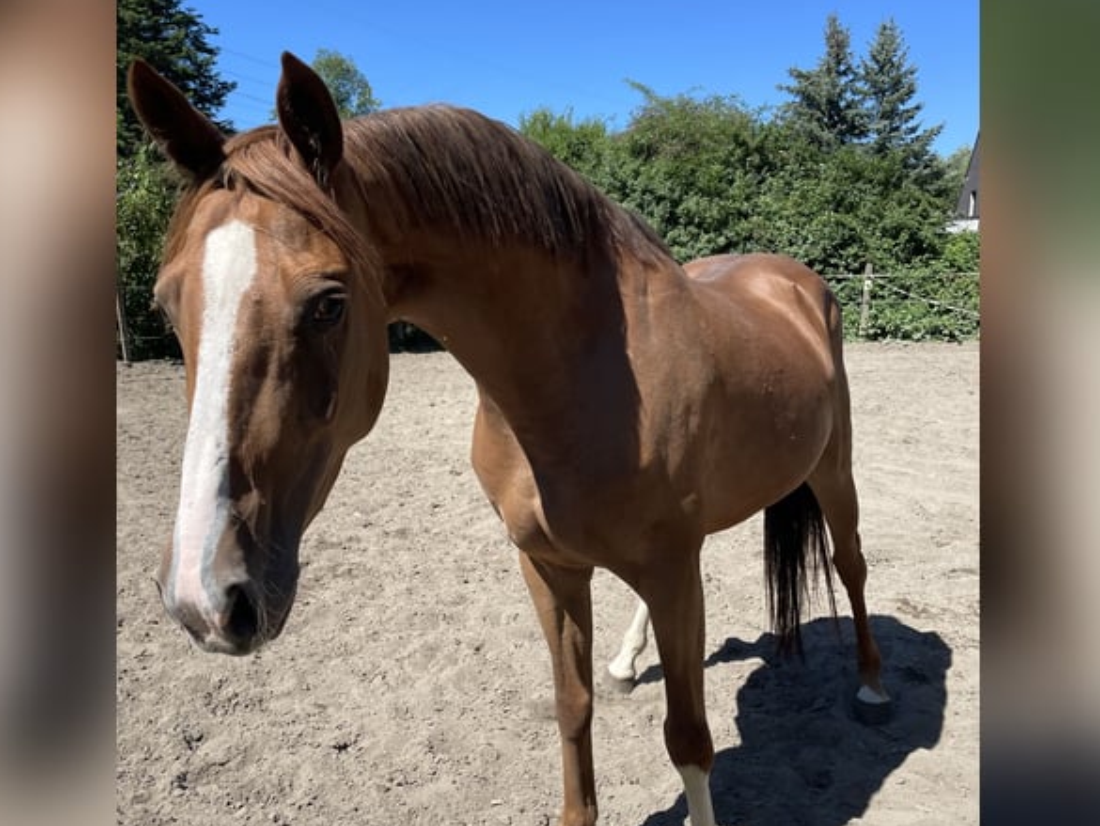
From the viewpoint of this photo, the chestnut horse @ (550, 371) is 1.81 m away.
